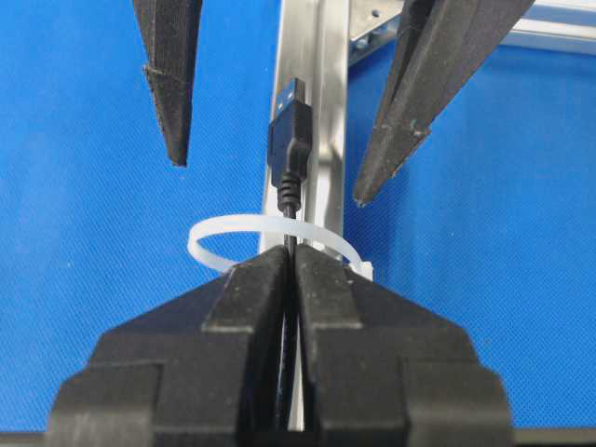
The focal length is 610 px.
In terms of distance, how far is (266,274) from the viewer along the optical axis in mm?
124

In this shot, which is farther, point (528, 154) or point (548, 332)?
point (528, 154)

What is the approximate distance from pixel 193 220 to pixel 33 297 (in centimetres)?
6.7

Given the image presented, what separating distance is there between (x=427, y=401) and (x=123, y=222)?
0.617 ft

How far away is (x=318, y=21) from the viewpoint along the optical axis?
27.3 cm

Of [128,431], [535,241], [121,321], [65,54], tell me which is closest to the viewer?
[128,431]

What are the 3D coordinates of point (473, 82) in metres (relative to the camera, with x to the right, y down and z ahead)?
(0.085, -0.071, 0.287)

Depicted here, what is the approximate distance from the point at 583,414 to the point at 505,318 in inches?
1.71

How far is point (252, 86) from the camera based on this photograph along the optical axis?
0.915 ft

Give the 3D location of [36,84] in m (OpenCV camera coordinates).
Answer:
(-0.116, -0.067, 0.272)

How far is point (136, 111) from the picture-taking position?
26.8 centimetres

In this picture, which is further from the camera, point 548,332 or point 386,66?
point 386,66

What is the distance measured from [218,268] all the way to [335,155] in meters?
0.072

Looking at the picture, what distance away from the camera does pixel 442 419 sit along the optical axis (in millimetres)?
74

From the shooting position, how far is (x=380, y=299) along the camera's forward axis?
107mm

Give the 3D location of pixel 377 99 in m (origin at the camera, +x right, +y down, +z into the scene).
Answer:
(0.038, -0.061, 0.279)

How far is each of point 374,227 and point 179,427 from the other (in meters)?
0.181

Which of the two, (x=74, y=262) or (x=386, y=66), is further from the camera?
(x=386, y=66)

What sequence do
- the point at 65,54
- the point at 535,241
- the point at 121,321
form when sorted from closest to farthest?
1. the point at 121,321
2. the point at 535,241
3. the point at 65,54

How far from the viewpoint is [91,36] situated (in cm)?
28.6

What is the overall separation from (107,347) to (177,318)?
0.014 m

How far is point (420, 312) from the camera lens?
10.0 centimetres

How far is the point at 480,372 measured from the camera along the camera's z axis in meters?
0.080
